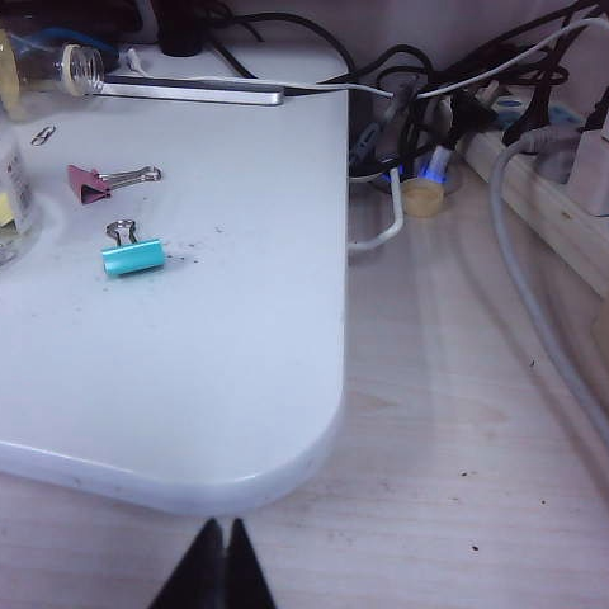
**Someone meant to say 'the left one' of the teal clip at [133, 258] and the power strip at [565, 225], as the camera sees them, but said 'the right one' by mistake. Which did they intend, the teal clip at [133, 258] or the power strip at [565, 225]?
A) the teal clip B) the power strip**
A

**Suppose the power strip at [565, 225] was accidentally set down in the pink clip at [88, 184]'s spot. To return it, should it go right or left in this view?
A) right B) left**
A

